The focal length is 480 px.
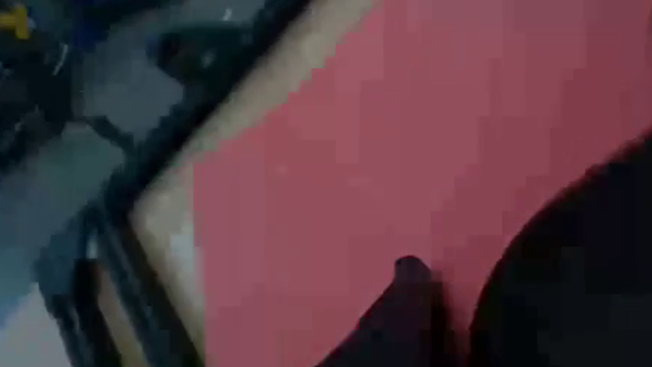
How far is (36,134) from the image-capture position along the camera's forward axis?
2.128m

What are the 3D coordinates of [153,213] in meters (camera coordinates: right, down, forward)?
(-0.130, 0.023, 0.387)

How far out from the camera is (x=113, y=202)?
39.7 centimetres

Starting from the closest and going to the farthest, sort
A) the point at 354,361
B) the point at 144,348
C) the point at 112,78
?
1. the point at 354,361
2. the point at 144,348
3. the point at 112,78

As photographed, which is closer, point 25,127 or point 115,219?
point 115,219

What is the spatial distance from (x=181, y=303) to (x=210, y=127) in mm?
134

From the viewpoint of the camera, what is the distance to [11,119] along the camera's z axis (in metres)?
2.107

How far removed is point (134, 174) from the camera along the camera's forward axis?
0.394m

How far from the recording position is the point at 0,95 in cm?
202.8

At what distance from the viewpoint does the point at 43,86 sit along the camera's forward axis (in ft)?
6.751

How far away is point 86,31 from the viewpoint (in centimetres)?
220.8

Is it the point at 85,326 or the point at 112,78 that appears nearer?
the point at 85,326

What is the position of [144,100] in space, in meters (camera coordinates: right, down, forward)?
(-0.636, -0.295, 1.818)

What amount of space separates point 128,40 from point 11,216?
817 mm

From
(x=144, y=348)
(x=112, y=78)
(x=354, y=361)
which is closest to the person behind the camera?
(x=354, y=361)

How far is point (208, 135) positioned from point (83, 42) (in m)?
2.104

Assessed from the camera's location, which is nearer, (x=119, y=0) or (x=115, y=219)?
(x=115, y=219)

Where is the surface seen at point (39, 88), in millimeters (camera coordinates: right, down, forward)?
(-1117, -373, 2054)

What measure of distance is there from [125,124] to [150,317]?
1.638 metres

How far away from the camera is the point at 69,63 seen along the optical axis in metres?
2.142

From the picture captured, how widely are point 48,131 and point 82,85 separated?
0.778 ft

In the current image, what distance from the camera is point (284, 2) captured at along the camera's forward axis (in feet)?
1.226

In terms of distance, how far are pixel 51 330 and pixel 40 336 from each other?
13 mm
